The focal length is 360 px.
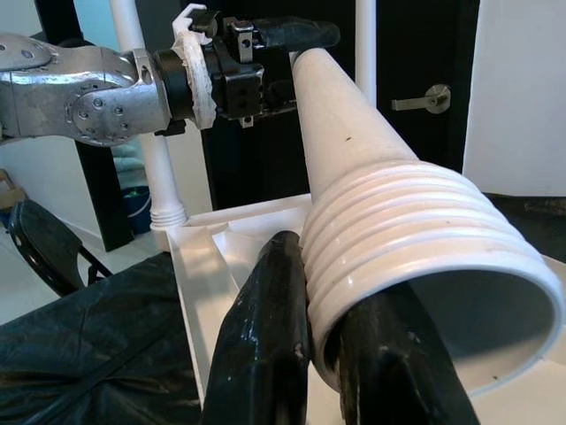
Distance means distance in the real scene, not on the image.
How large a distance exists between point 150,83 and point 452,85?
591mm

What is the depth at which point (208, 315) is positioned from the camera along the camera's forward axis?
31.0cm

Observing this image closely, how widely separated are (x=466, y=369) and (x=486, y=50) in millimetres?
662

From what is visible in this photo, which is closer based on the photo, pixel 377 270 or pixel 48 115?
pixel 377 270

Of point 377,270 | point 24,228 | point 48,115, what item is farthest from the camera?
point 24,228

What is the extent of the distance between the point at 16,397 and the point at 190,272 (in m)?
0.17

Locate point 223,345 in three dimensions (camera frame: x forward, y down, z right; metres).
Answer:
(0.061, 0.024, -0.010)

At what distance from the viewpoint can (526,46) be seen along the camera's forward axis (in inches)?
21.73

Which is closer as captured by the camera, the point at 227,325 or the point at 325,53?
the point at 227,325

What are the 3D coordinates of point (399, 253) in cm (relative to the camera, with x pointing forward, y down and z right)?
(6.1, 0.8, 2.0)

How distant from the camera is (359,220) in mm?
70

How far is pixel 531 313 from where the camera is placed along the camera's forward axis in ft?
0.24

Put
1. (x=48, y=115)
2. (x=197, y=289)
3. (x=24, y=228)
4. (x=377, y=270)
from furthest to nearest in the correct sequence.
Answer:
(x=24, y=228) > (x=197, y=289) > (x=48, y=115) > (x=377, y=270)

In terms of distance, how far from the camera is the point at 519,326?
0.07 m

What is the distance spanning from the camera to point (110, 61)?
0.22m

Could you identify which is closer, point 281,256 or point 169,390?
point 281,256

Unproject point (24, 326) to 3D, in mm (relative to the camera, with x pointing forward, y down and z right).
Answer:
(358, 118, -263)

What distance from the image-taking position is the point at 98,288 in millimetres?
417

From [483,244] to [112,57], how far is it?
24.3cm

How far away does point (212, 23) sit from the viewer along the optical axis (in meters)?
0.23

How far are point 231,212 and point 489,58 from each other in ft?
1.63

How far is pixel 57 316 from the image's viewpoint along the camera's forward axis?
0.37 metres

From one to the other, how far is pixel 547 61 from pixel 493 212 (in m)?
0.63
